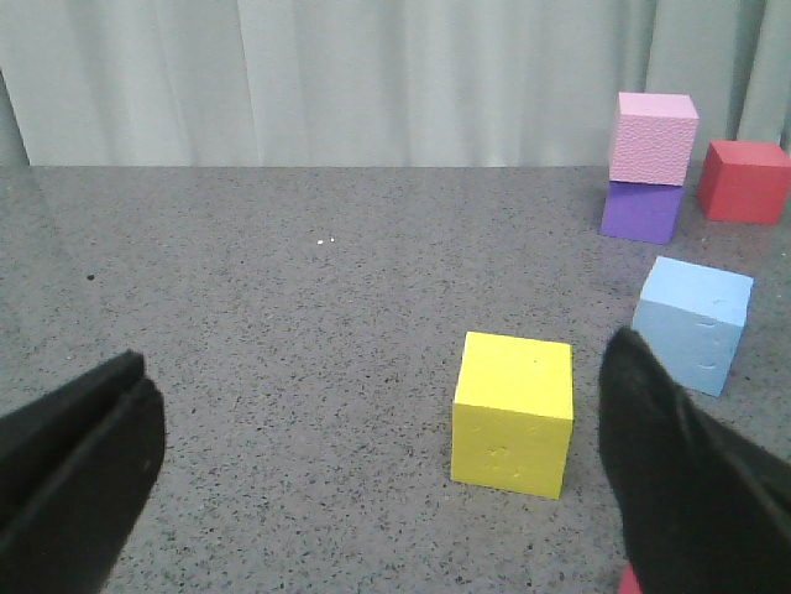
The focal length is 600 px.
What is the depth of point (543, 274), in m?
0.521
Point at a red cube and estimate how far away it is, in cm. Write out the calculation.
Position in the image: (745, 180)
Edge pixels: (741, 222), (747, 141)
Size in the image = √((747 − 741)² + (222 − 141)²) = 81 px
True size ≈ 7.7 cm
Depth = focal length × true size ÷ size in the image = 600 × 7.7 ÷ 81 = 57.0 cm
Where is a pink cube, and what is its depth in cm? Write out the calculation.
Position in the image: (655, 130)
Edge pixels: (651, 182), (657, 94)
Size in the image = √((657 − 651)² + (182 − 94)²) = 88 px
True size ≈ 7.7 cm
Depth = focal length × true size ÷ size in the image = 600 × 7.7 ÷ 88 = 52.5 cm
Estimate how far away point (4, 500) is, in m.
0.063
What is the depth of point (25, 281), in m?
0.536
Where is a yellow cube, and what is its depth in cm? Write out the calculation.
Position in the image: (512, 402)
Edge pixels: (502, 488), (523, 338)
Size in the image = √((523 − 502)² + (488 − 338)²) = 151 px
True size ≈ 8.3 cm
Depth = focal length × true size ÷ size in the image = 600 × 8.3 ÷ 151 = 33.0 cm
